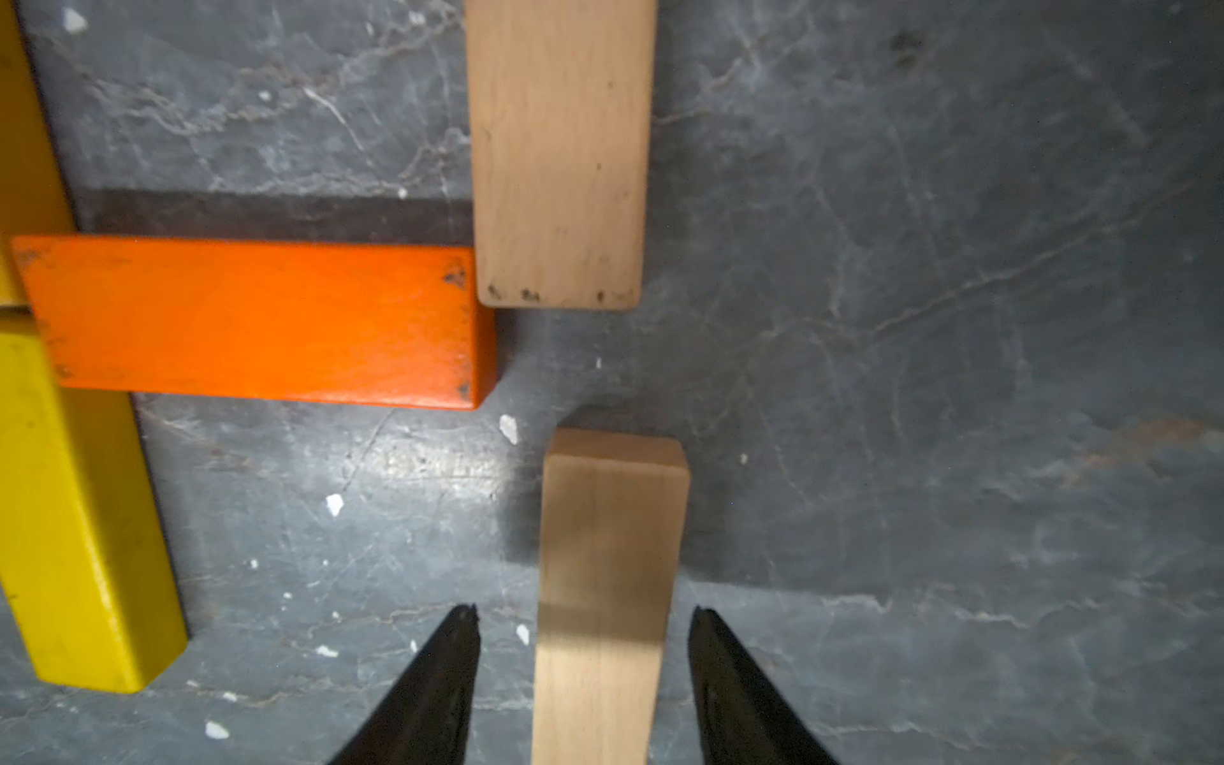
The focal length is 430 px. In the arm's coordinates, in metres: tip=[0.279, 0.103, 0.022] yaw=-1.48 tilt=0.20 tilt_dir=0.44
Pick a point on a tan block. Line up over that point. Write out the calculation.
Tan block: at (609, 563)
Going straight down, the gripper lands at: (592, 627)
Offset right in the picture ≈ 0.004 m
Offset up in the picture ≈ 0.017 m
Picture right, in the arm's axes = (cos(yaw), sin(yaw)) = (cos(-1.48), sin(-1.48)) = (0.091, -0.996)
Picture up, in the arm's axes = (-sin(yaw), cos(yaw)) = (0.996, 0.091)
Move = offset right * picture right + offset up * picture up = 0.004 * (0.091, -0.996) + 0.017 * (0.996, 0.091) = (0.017, -0.002) m
Goal = tip + move = (0.279, 0.103) + (0.017, -0.002) = (0.296, 0.101) m
Length of the move = sqrt(0.017^2 + (-0.002)^2) = 0.017 m
Lined up before moving (within 0.02 m)? 0.017 < 0.02, so yes
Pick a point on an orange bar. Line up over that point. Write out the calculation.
Orange bar: at (259, 324)
Going straight down, the gripper lands at: (592, 627)
Offset right in the picture ≈ -0.065 m
Offset up in the picture ≈ 0.062 m
Picture right, in the arm's axes = (cos(yaw), sin(yaw)) = (cos(-1.48), sin(-1.48)) = (0.091, -0.996)
Picture up, in the arm's axes = (-sin(yaw), cos(yaw)) = (0.996, 0.091)
Move = offset right * picture right + offset up * picture up = -0.065 * (0.091, -0.996) + 0.062 * (0.996, 0.091) = (0.056, 0.070) m
Goal = tip + move = (0.279, 0.103) + (0.056, 0.070) = (0.335, 0.173) m
Length of the move = sqrt(0.056^2 + 0.070^2) = 0.090 m
Lined up before moving (within 0.02 m)? 0.090 >= 0.02, so no
